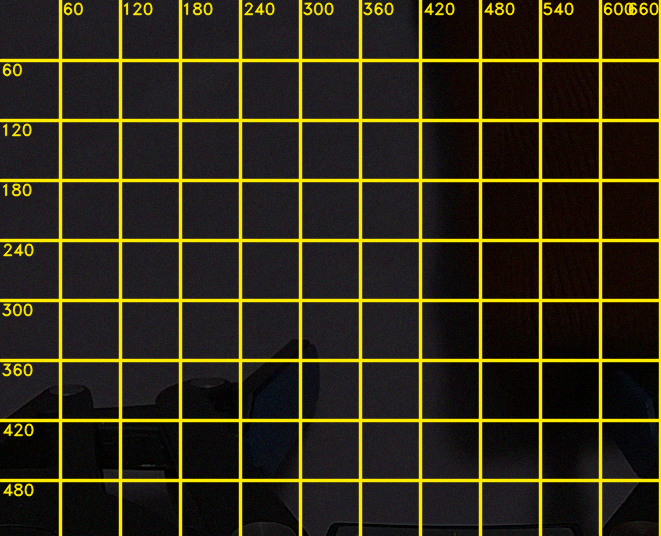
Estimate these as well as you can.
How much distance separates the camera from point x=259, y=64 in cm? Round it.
22
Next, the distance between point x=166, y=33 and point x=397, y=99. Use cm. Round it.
9
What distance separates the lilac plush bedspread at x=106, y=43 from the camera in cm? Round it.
22
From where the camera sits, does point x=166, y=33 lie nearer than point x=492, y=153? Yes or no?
No.
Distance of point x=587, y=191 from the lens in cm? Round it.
12
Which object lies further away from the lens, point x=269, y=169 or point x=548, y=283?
point x=269, y=169
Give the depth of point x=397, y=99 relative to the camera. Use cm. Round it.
21
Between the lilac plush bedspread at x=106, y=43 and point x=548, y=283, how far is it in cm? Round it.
18
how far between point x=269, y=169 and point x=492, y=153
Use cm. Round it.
8
